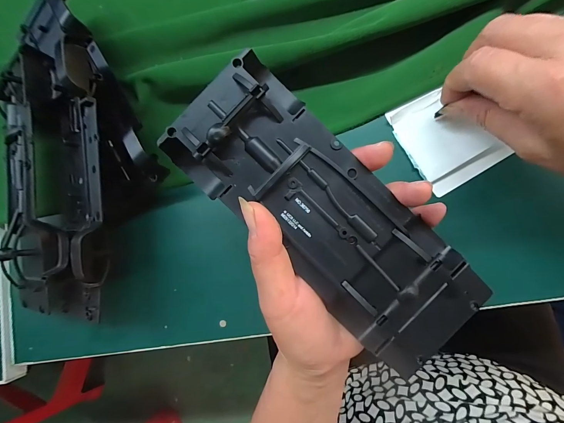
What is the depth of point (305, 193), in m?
0.15
